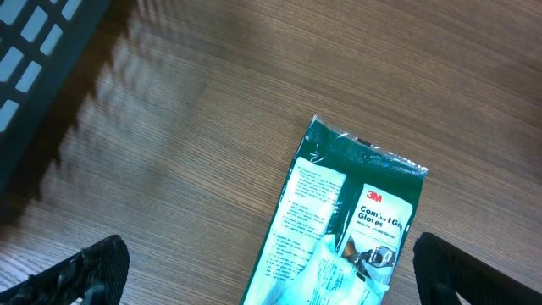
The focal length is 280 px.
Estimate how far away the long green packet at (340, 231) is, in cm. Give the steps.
Real span ≈ 12.8 cm
Edges: (276, 208), (400, 253)
Apparent span = √((400 - 276)² + (253 - 208)²) = 132 px
Distance = focal length × real span / apparent span = 280 × 12.8 / 132 = 27.2 cm
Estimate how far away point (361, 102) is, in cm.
30.2
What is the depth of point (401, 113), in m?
0.304
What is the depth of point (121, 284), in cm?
8.8
